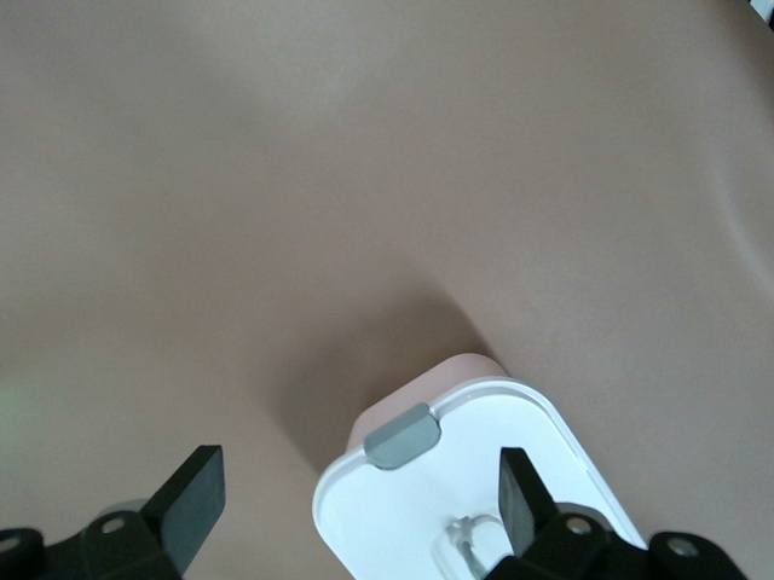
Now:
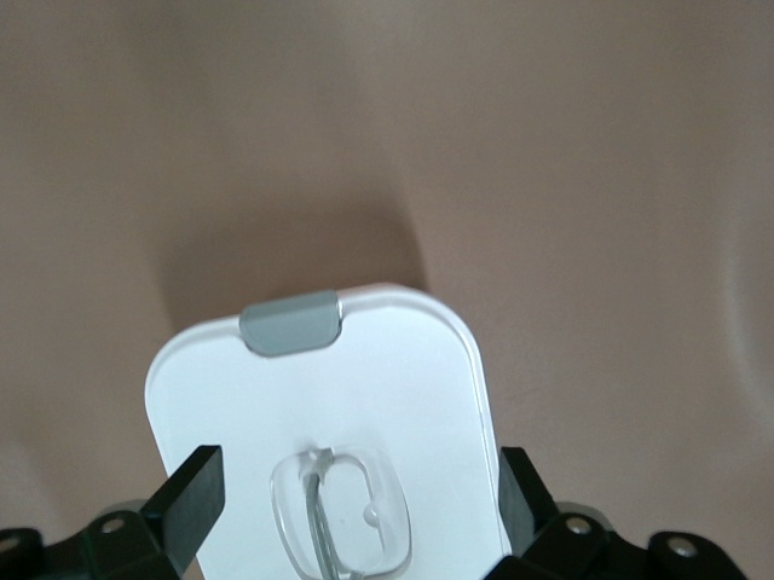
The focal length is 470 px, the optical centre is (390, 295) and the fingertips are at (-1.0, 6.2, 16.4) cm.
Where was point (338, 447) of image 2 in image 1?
[473, 513]
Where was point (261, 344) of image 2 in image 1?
[388, 462]
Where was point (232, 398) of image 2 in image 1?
[381, 507]
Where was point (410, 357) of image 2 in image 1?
[501, 429]
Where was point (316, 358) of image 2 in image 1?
[431, 456]
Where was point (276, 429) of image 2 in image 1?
[422, 517]
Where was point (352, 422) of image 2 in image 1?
[477, 490]
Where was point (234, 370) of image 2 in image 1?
[375, 488]
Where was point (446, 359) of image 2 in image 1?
[530, 421]
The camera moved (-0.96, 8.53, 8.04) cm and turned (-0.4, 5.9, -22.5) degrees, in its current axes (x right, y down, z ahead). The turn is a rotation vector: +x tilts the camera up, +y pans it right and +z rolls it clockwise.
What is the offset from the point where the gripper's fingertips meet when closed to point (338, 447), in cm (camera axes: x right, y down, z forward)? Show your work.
Match in image 1: (473, 513)
Lens distortion: small
Without the rotation = (473, 513) rotated by (0.4, -5.9, 22.5) degrees = (337, 514)
Disparity in y = 514 - 447 = 67 px
Pixels from centre = 514 - 295 = 219 px
Depth = (focal length · move down - pixels from centre · move ahead) / disparity = (470 · 8.53 - 219 · 8.04) / 67 = (4009.1 - 1760.76) / 67 = 2248.34 / 67 = 33.6 cm
Right of the camera ≈ -3.8 cm
Down from the camera ≈ 11.0 cm
From the fingertips = (right, down, depth) - fingertips = (-3.8, 11.0, 33.6) - (-1.0, 6.2, 16.4) = (-2.8, 4.8, 17.2) cm
Between the fingers? no
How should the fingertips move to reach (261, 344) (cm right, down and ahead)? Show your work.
Match in image 1: (388, 462)
Lens distortion: small
Without the rotation = (388, 462) rotated by (0.4, -5.9, 22.5) degrees = (277, 437)
Disparity in y = 437 - 344 = 93 px
Pixels from centre = 437 - 295 = 142 px
Depth = (focal length · move down - pixels from centre · move ahead) / disparity = (470 · 8.53 - 142 · 8.04) / 93 = (4009.1 - 1141.68) / 93 = 2867.42 / 93 = 30.8 cm
Right of the camera = (x - centre x) · depth / focal length = (261 - 390) · 30.8 / 470 = -8.5 cm
Down from the camera = (y - centre y) · depth / focal length = (344 - 295) · 30.8 / 470 = 3.2 cm
From the fingertips = (right, down, depth) - fingertips = (-8.5, 3.2, 30.8) - (-1.0, 6.2, 16.4) = (-7.5, -3.0, 14.4) cm
Between the fingers? no
